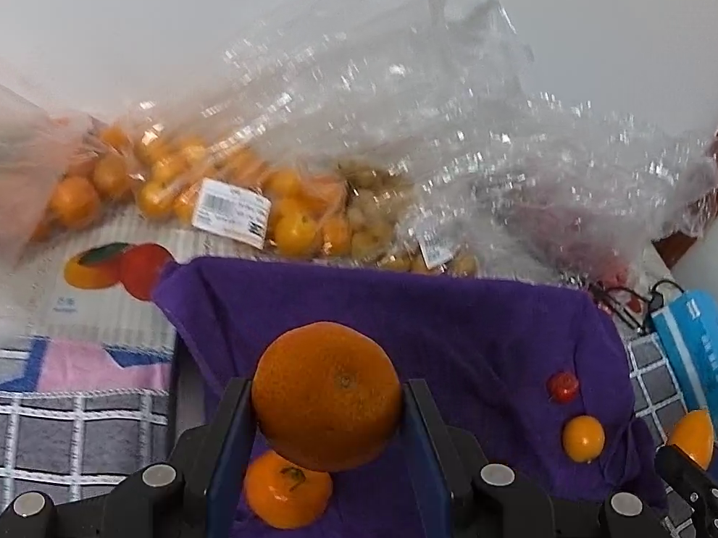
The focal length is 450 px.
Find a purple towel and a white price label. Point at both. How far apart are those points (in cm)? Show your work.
Purple towel: at (488, 342), depth ≈ 31.2 cm
White price label: at (227, 211), depth ≈ 31.0 cm
Difference across the image ≈ 21.3 cm
Depth difference = 31.2 - 31.0 = 0.2 cm
Distance = sqrt(difference across the image^2 + depth difference^2) = sqrt(21.3^2 + 0.2^2) = 21.3 cm
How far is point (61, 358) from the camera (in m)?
0.235
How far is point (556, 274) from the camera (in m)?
0.356
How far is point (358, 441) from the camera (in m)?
0.103
